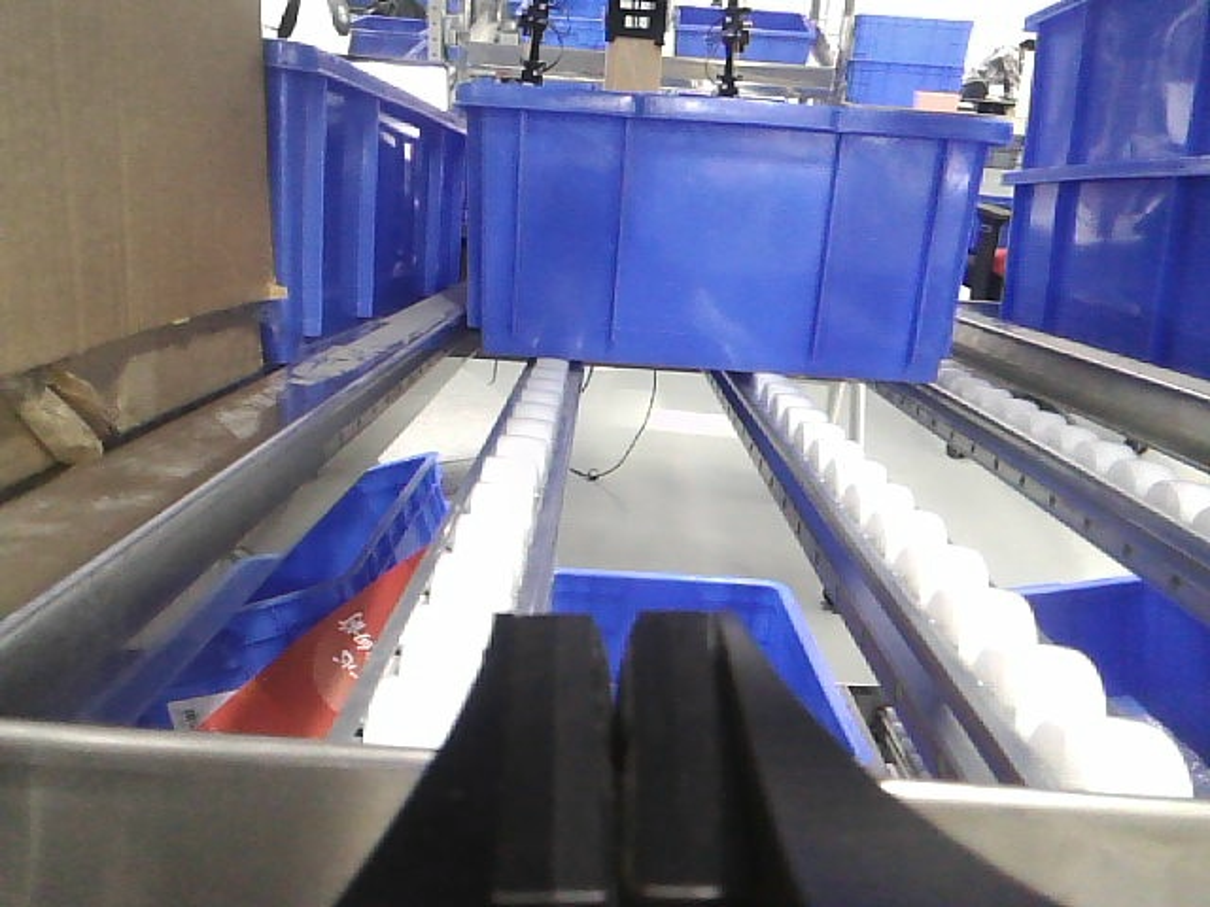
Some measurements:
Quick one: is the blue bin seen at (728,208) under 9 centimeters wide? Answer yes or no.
no
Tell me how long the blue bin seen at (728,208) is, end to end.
33.9 centimeters or so.
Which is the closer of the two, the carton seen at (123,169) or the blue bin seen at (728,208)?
Should be the carton.
